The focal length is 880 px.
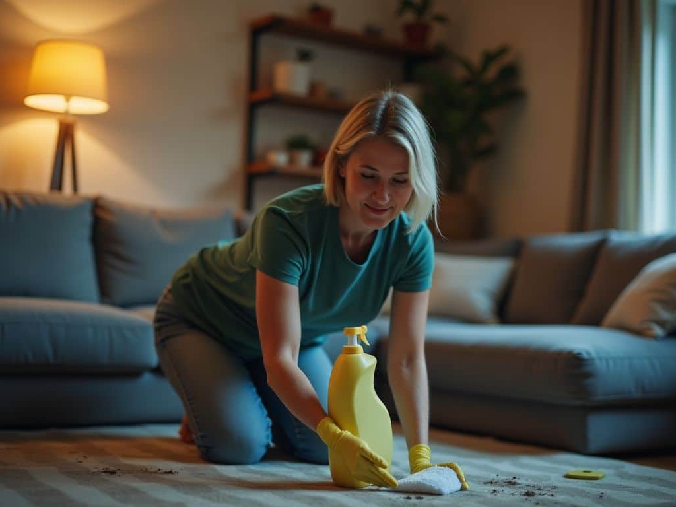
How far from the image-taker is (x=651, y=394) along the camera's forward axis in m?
2.55

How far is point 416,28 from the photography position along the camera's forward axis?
468 centimetres

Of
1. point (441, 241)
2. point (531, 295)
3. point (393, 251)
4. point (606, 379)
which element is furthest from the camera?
point (441, 241)

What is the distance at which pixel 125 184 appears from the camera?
4066 mm

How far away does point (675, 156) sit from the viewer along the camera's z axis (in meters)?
3.77

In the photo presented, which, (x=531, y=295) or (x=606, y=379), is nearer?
(x=606, y=379)

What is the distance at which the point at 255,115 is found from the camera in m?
4.41

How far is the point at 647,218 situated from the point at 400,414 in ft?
7.12

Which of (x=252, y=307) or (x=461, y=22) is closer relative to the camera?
(x=252, y=307)

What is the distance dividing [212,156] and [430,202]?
2622mm

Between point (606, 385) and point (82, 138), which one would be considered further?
point (82, 138)

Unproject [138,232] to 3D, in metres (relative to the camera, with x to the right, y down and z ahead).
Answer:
(-0.79, -0.08, 3.51)

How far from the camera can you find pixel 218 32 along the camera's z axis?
430 cm

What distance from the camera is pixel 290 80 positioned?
4.24 metres

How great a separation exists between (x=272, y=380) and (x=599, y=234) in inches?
83.7

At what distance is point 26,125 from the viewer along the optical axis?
383 cm

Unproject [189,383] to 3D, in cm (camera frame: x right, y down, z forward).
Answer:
(-38, 33, 224)

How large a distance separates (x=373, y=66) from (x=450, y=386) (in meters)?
2.40

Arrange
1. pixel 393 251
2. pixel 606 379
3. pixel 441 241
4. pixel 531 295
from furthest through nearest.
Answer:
pixel 441 241 → pixel 531 295 → pixel 606 379 → pixel 393 251

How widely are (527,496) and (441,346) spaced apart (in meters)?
1.19

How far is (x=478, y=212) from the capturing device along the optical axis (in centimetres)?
451

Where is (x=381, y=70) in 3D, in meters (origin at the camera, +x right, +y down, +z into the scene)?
(0.24, -1.01, 4.85)

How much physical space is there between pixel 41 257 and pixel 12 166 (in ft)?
2.59
